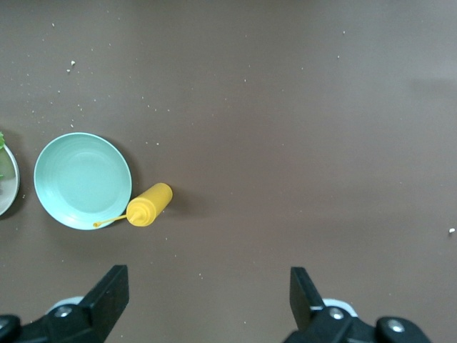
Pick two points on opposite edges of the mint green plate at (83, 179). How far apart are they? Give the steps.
Real size ≈ 19.4 cm
Edge pixels: (41, 202), (122, 157)
Size in the image = √((122 - 41)² + (202 - 157)²) = 93 px
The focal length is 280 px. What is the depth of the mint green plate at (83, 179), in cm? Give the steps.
Depth = focal length × real size / size in the image = 280 × 19.4 / 93 = 58.4 cm
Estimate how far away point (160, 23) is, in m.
0.530
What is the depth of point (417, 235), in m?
0.584
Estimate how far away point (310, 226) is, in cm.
58.4
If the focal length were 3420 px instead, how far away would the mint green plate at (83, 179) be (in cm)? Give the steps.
Depth = focal length × real size / size in the image = 3420 × 19.4 / 93 = 713.4 cm
